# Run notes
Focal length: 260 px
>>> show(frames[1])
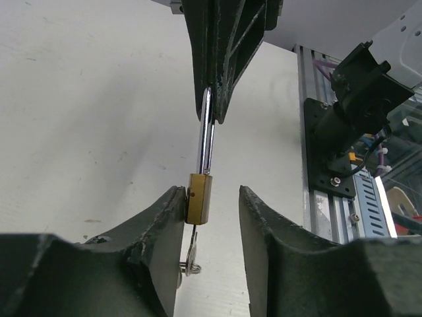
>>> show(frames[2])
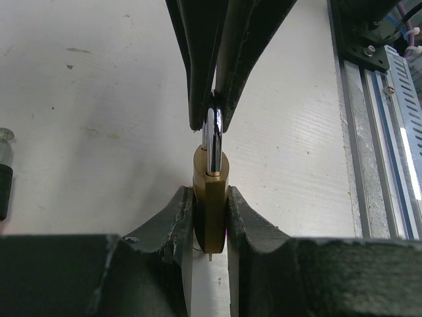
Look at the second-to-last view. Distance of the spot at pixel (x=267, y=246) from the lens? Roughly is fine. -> 0.07 m
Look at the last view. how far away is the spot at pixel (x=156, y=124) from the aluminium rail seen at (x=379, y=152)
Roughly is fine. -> 0.22 m
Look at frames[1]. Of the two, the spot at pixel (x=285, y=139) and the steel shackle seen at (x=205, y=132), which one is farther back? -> The spot at pixel (x=285, y=139)
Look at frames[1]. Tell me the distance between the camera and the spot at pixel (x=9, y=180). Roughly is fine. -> 0.26 m
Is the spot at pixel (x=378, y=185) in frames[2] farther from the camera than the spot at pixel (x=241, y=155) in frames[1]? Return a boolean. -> False
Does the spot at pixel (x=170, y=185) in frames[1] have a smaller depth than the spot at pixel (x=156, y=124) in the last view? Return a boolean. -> False
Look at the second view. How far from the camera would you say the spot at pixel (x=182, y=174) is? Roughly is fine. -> 0.17 m
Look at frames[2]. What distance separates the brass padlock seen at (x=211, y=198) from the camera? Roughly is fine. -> 0.12 m
